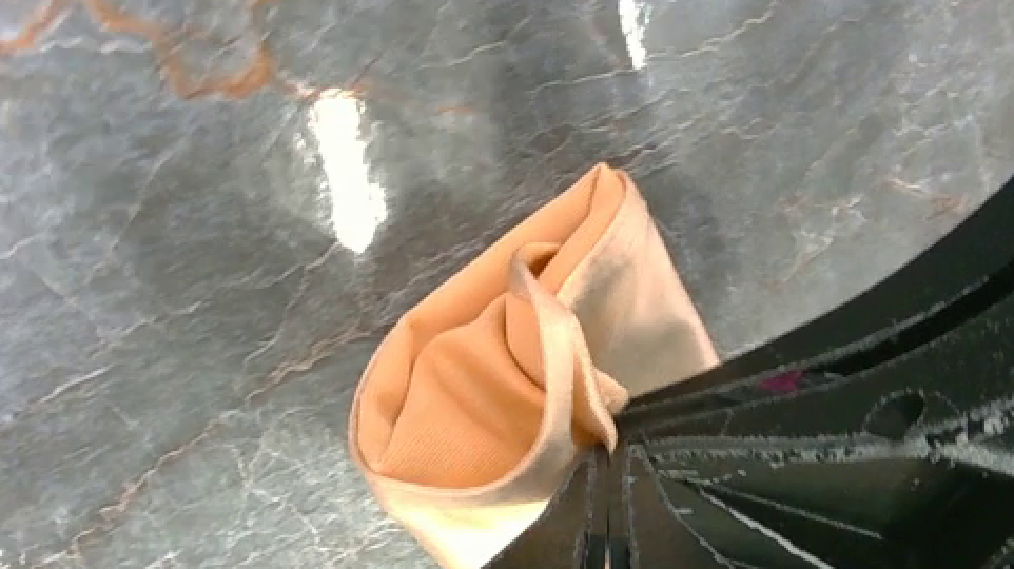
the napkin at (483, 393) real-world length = 7 cm
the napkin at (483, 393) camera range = 15 cm
